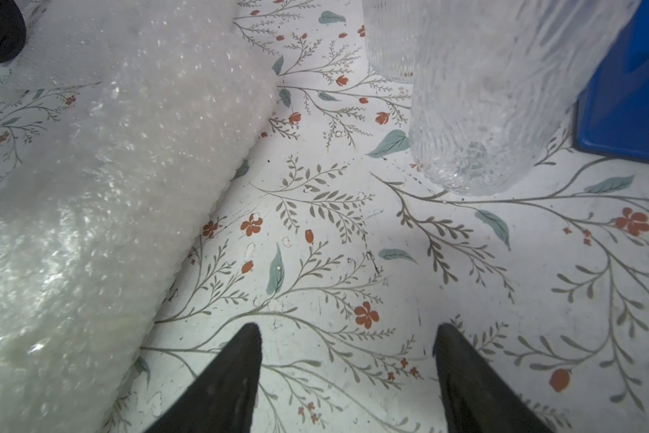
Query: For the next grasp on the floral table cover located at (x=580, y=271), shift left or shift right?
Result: From what I can see, right.
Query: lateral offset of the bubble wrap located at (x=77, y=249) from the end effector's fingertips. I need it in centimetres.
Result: 14 cm to the left.
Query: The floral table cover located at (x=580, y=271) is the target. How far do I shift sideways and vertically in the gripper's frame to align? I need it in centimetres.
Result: You'd move 13 cm to the right and 2 cm down.
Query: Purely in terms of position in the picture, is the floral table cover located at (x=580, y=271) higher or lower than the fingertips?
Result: The floral table cover located at (x=580, y=271) is higher in the picture.
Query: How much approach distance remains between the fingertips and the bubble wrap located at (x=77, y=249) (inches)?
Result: 2 in ahead.
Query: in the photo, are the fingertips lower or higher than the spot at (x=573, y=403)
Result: In the photo, the fingertips appear higher than the spot at (x=573, y=403).
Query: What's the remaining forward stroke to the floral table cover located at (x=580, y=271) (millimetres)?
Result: Something like 55 mm.
